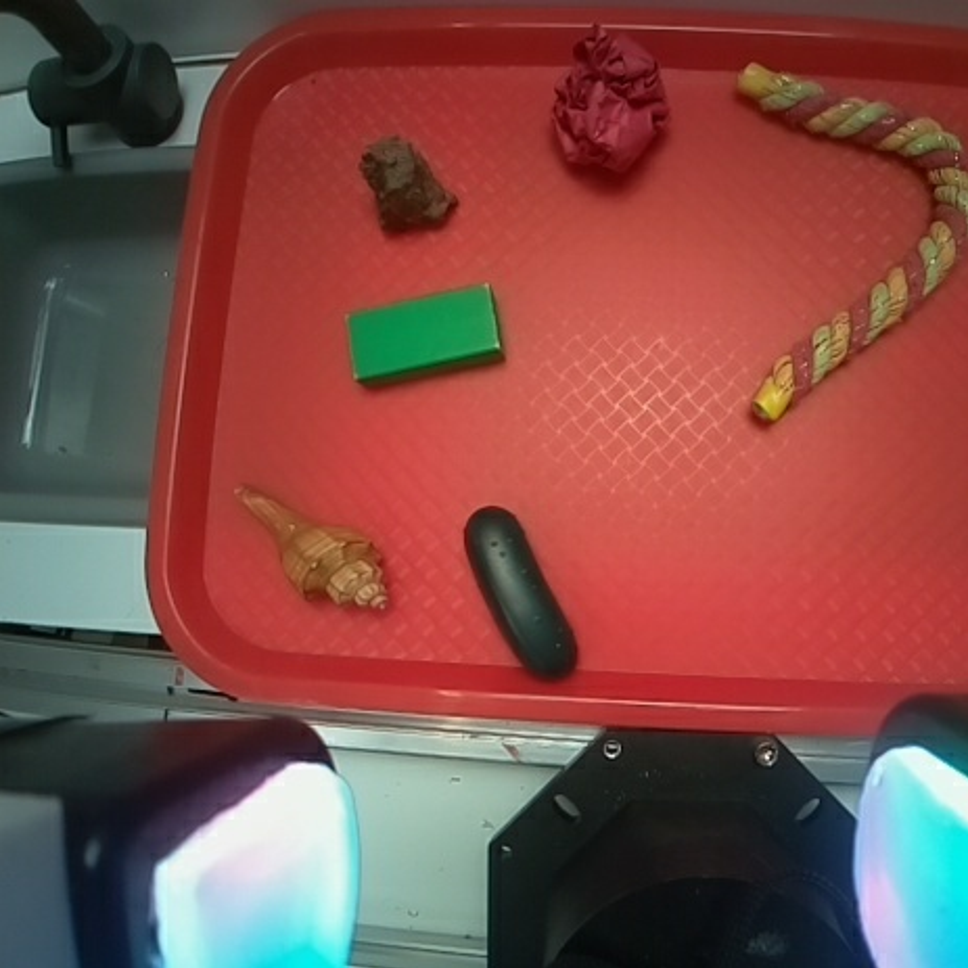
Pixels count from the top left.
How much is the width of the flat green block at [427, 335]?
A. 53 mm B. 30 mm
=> B
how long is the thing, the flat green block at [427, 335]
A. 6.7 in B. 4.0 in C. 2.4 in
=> C
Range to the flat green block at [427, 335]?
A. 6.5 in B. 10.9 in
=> B
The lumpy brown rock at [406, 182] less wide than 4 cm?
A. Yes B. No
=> A
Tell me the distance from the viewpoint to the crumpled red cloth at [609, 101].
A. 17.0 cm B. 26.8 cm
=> B
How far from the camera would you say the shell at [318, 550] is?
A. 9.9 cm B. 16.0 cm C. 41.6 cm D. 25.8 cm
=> D
